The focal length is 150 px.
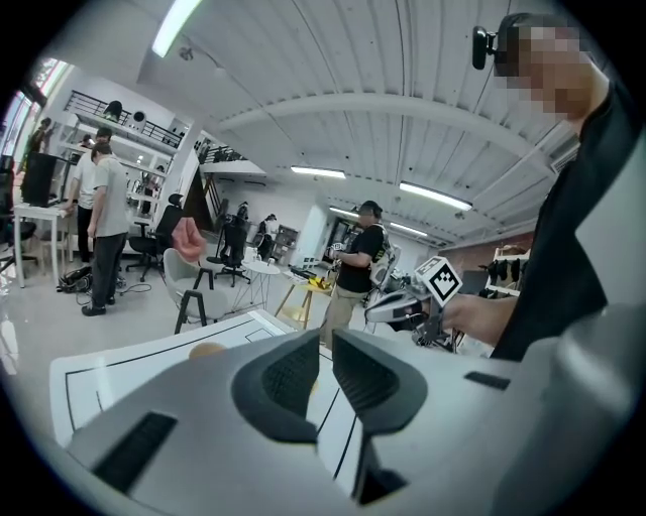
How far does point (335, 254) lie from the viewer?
126.8 cm

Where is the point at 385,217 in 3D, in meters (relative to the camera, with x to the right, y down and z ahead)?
(1.921, -1.250, 4.551)

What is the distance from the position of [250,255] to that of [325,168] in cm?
206.1

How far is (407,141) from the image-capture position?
166.4cm

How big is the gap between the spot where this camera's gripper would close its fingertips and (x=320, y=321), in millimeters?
2411

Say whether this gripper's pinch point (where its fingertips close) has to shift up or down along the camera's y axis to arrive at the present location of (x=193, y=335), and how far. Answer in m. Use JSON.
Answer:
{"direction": "down", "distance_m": 0.200}

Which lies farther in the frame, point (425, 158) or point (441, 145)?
point (425, 158)

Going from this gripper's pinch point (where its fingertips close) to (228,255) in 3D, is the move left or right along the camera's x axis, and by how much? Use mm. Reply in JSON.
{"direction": "left", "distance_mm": 1566}

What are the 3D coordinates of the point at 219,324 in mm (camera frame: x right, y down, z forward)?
(-391, 253, 478)

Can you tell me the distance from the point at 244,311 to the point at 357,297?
148.9cm

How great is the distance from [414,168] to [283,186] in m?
3.813

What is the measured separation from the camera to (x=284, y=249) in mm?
4622

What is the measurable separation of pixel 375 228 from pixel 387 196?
2.910 meters

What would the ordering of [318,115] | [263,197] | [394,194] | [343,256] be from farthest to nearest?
[263,197], [394,194], [318,115], [343,256]

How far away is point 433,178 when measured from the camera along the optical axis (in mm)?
2133

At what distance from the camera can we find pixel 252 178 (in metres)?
4.725

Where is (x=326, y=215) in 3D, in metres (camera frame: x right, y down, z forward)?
(0.078, -1.394, 5.003)

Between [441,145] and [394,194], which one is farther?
[394,194]

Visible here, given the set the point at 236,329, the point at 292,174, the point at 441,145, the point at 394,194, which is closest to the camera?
the point at 236,329

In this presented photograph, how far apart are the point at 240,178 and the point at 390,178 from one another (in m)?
5.033

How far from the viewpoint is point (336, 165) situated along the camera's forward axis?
3005 mm

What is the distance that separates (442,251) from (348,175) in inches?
162.06

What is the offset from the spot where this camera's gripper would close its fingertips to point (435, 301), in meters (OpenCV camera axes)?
(0.192, 0.028, 0.123)

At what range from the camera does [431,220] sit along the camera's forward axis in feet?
12.401

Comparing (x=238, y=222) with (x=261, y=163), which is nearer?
(x=238, y=222)

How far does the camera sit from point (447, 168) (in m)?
1.747

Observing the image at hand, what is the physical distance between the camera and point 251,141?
108.82 inches
